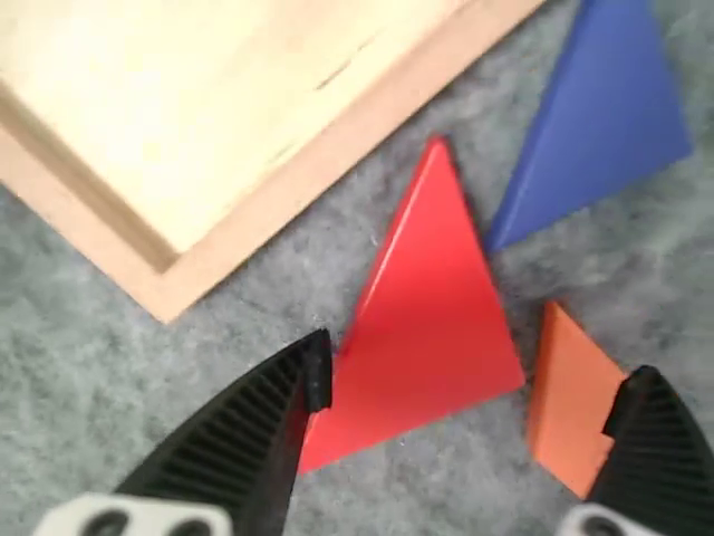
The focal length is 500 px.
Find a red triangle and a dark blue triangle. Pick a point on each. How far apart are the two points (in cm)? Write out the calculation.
Red triangle: at (430, 324), depth ≈ 12.4 cm
Dark blue triangle: at (602, 124), depth ≈ 11.0 cm
Offset in the image plane ≈ 5.7 cm
Depth offset = 12.4 − 11.0 = 1.4 cm
Straight-line distance = √(offset in the image plane² + depth offset²) = √(5.7² + 1.4²) = 5.9 cm
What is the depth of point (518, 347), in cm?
13.7
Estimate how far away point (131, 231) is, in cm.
11.6
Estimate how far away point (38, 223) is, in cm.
12.1
